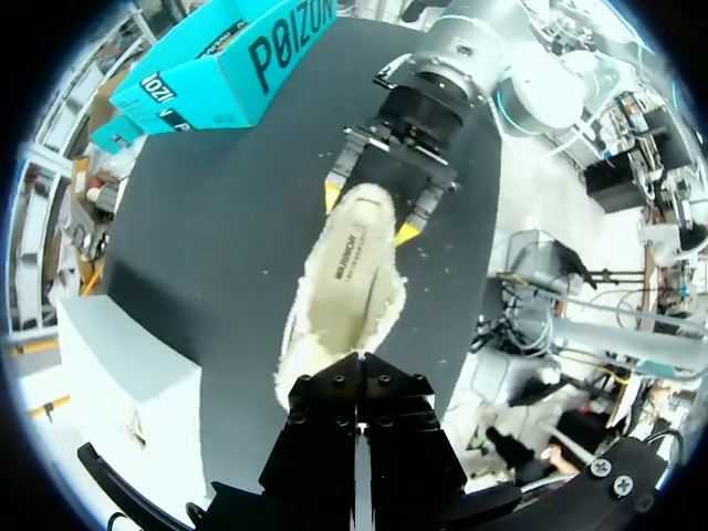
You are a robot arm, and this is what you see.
Q: Range to the point at 174,235?
A: roughly 25.6 cm
Q: Give me the range from the camera to the point at 238,272.
A: roughly 26.8 cm
Q: Any idea how far the point at 239,89 is from the point at 174,235?
A: roughly 22.0 cm
Q: How far is the point at 420,163 to the point at 425,215?
A: roughly 5.9 cm
Q: Could you check which is nearer to the camera, the point at 220,331 or the point at 420,163?
A: the point at 420,163
Q: How far is the point at 240,389 from where the picture was taken?
A: roughly 26.1 cm
Q: the camera and the point at 239,89 more than 8 cm apart?
A: yep
Q: Please tell me the depth of the point at 425,215 as seen from the camera.
A: roughly 24.7 cm
